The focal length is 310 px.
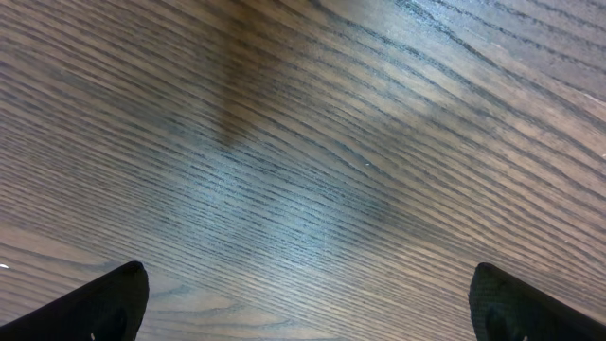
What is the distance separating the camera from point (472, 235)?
14.1 cm

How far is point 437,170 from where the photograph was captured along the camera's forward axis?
0.127m

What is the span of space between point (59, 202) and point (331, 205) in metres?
0.127

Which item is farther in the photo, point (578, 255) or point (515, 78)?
point (578, 255)

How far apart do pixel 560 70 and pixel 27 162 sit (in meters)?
0.215

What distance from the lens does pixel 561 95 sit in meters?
0.111

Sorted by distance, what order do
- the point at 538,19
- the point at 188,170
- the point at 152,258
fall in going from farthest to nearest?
the point at 152,258 → the point at 188,170 → the point at 538,19

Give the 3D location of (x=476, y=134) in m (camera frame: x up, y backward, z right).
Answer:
(0.014, -0.119, 0.067)

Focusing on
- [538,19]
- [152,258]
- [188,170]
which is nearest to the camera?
[538,19]

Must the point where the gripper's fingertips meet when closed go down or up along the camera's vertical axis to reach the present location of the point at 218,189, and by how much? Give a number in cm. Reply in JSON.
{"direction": "up", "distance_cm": 2.5}

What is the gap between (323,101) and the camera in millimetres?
116

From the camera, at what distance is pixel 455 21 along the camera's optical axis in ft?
0.333

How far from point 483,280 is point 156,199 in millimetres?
130

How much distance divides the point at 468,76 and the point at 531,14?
0.083 feet

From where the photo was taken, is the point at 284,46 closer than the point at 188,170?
Yes

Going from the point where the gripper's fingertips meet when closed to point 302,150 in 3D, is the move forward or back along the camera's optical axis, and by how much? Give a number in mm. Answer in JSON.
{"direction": "forward", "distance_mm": 30}

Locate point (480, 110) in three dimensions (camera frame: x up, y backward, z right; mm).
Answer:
(23, -115, 66)

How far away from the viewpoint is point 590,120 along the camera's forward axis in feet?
0.376

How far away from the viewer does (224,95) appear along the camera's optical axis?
116 millimetres

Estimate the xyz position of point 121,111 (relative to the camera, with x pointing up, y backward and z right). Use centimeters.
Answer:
(2.4, -12.1, -7.2)

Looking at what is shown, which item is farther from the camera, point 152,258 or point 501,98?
point 152,258

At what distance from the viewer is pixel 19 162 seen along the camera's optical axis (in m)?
0.133

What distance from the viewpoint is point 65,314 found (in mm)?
63

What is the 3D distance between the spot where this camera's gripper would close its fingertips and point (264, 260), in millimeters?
62

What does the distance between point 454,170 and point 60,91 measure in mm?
160

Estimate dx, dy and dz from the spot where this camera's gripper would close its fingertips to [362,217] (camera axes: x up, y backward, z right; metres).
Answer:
(0.013, -0.044, 0.027)

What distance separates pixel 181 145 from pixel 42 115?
0.185ft
